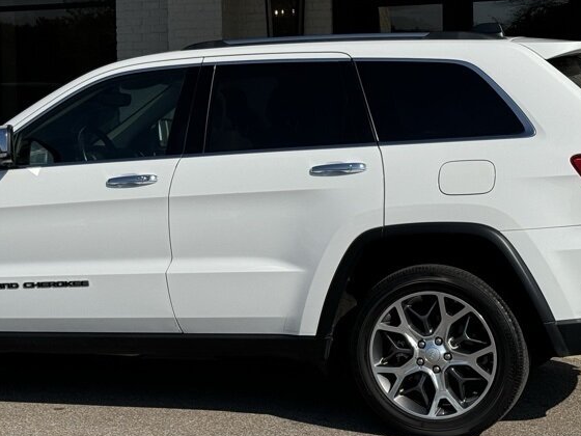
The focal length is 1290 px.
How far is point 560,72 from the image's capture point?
5923mm

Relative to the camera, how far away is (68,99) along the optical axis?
653 centimetres

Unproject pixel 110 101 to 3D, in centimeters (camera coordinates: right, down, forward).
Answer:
(-92, -60, 656)

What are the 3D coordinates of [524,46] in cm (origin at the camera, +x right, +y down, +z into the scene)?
(107, -79, 597)

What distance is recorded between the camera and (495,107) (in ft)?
19.4

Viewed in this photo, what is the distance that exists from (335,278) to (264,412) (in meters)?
0.96

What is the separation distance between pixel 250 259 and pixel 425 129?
3.38 ft

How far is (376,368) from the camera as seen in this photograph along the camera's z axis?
6.07 meters

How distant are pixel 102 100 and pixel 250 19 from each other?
7736 mm

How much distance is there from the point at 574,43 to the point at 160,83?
80.2 inches

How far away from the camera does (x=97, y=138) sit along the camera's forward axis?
21.4 ft

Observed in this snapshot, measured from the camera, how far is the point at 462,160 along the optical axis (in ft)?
19.3

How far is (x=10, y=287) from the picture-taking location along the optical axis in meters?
6.52

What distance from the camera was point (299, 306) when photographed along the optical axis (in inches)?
241

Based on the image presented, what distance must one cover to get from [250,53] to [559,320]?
6.48 feet

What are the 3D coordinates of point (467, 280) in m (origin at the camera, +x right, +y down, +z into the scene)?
(0.80, 0.28, 5.91)

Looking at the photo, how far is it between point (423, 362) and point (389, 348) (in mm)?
187

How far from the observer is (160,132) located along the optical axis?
6.42m
